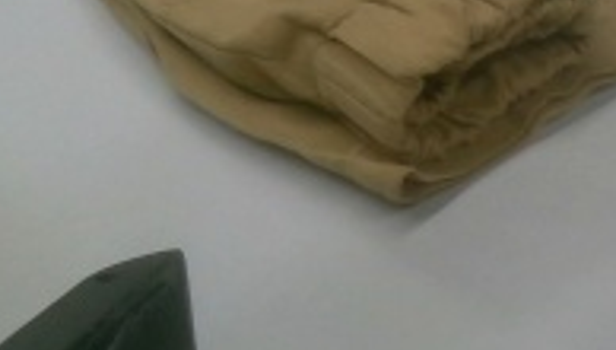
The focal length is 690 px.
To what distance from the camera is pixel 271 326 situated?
17.4 centimetres

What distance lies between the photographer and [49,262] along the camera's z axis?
0.671 feet

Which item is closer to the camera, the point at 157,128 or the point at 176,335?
the point at 176,335

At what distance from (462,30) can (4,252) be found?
0.466 feet

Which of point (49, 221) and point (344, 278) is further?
point (49, 221)

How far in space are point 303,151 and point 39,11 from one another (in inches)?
6.55

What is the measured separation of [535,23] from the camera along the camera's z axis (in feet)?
0.64

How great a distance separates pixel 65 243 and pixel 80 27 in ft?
0.40

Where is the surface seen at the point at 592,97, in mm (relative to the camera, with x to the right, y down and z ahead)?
(94, -26, 218)

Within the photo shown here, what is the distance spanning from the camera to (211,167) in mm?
224

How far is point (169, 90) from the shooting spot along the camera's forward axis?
0.851 feet

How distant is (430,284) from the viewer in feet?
0.57

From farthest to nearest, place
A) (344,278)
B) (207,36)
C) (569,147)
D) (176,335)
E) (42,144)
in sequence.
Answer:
(42,144) > (207,36) > (569,147) > (344,278) > (176,335)

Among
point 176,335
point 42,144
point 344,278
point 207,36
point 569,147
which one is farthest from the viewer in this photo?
point 42,144

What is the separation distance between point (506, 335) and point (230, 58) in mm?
120

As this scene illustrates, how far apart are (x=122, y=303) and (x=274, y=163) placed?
0.14 metres

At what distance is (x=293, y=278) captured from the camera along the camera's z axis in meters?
0.18

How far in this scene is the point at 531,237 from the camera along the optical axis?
180mm

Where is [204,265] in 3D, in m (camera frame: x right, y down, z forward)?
(-0.027, 0.025, 0.193)

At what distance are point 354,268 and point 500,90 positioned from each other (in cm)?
7.0

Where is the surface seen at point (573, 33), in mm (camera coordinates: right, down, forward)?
(83, -45, 210)

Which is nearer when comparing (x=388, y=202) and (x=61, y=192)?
(x=388, y=202)

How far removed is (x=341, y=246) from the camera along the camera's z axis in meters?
0.19
